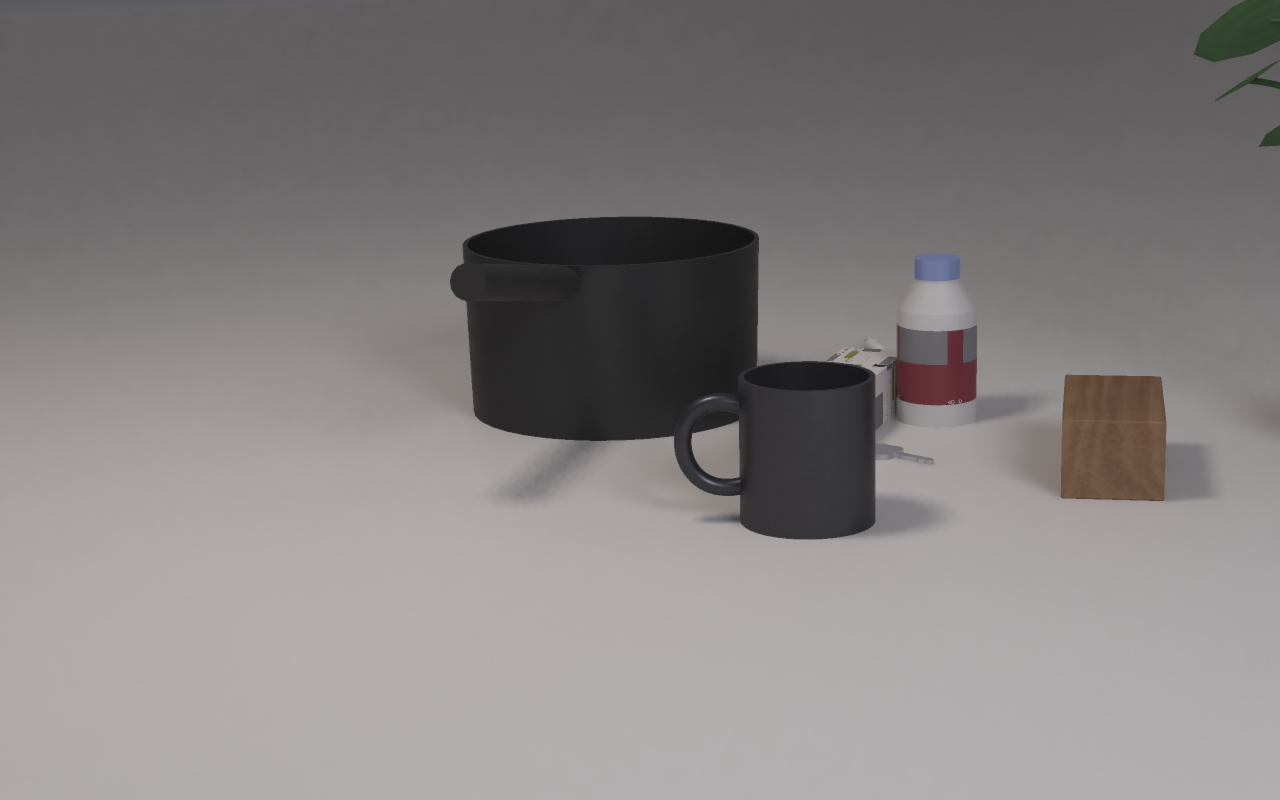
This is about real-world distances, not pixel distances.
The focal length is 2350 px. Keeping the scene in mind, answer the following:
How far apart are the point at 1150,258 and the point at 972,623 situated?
1.036m

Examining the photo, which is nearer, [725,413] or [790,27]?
[725,413]

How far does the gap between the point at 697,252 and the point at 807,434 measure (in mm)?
406

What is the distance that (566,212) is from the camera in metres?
2.461

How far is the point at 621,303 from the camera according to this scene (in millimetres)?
1496

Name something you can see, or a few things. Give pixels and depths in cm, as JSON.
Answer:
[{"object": "mug", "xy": [796, 449], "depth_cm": 128.4}, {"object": "key", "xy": [898, 453], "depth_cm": 145.8}]

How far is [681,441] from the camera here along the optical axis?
1319 mm

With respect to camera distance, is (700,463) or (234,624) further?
(700,463)

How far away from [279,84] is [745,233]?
2.390 meters

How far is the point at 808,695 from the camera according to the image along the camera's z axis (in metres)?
1.060

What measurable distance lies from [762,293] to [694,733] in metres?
1.010

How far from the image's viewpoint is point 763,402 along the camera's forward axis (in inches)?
50.67

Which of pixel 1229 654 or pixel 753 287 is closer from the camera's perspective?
pixel 1229 654

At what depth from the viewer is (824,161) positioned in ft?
9.181

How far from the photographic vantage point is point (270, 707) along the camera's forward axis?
1.062m

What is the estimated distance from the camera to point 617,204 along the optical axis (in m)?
2.507

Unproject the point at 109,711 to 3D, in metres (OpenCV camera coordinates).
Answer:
(-0.239, 0.141, 1.062)

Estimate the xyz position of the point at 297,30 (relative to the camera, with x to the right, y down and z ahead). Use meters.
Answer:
(-0.730, -0.788, 5.019)
